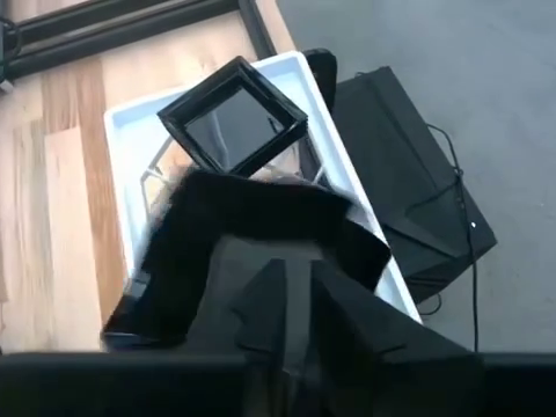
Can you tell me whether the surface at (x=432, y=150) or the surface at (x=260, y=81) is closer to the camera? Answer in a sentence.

The surface at (x=260, y=81) is the nearer one.

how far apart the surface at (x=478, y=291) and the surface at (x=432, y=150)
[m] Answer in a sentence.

I get 0.615 m.

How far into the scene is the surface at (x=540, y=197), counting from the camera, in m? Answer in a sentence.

The camera is 1.283 m from the surface at (x=540, y=197).

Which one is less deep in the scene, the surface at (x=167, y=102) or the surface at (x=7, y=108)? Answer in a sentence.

The surface at (x=167, y=102) is closest.

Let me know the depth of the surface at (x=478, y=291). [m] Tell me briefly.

1.175 m.

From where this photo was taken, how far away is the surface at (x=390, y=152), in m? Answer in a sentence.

The camera is 0.790 m from the surface at (x=390, y=152).

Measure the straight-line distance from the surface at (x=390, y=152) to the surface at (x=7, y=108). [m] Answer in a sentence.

They're about 0.665 m apart.

